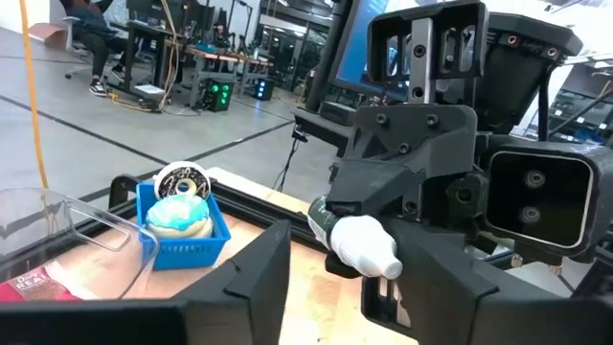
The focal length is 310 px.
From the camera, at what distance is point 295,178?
309.7cm

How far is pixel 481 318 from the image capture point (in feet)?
0.186

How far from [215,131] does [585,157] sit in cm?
384.0

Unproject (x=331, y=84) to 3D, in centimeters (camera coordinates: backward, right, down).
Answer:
(-92.4, 6.8, -27.0)

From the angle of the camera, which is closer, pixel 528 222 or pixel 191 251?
pixel 528 222

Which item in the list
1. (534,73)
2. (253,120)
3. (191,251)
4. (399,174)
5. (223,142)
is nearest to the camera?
(399,174)

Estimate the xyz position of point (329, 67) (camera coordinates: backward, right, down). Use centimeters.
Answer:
(-96.1, 6.5, -33.5)

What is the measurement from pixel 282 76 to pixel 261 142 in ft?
6.627

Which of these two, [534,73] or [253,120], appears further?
[253,120]

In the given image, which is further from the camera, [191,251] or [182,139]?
[182,139]

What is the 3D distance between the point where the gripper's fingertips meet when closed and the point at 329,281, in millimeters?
398

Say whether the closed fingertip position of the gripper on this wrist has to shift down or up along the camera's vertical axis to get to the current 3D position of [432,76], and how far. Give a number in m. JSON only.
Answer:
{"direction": "up", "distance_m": 0.070}

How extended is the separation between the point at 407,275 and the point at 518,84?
182 mm

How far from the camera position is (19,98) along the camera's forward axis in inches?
113.69

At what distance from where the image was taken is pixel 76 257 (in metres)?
0.376

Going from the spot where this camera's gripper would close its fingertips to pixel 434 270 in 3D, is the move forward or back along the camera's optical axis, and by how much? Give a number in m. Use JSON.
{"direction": "back", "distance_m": 0.037}

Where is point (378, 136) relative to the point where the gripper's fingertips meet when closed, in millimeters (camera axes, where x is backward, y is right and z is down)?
(-50, 26, -39)

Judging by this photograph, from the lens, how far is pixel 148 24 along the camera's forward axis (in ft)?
12.255

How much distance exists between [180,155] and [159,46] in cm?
192.0

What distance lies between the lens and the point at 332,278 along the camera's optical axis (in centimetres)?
49.0

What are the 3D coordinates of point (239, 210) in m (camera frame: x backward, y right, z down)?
(-0.571, -0.127, 0.064)

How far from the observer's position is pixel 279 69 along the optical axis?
17.480ft

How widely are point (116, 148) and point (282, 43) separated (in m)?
3.485

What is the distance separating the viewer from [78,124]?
108.78 inches

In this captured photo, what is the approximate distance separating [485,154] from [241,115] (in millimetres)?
4781

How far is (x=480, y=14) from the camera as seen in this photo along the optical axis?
0.144 metres

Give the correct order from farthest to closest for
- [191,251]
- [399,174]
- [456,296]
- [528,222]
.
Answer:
[191,251], [528,222], [399,174], [456,296]
